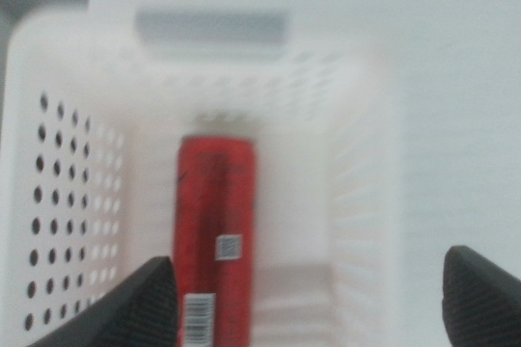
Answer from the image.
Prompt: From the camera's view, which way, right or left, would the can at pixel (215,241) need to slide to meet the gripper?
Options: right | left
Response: right

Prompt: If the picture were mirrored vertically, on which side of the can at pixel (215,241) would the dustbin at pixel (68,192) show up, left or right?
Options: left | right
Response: left

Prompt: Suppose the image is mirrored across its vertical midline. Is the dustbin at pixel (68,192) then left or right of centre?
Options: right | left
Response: right

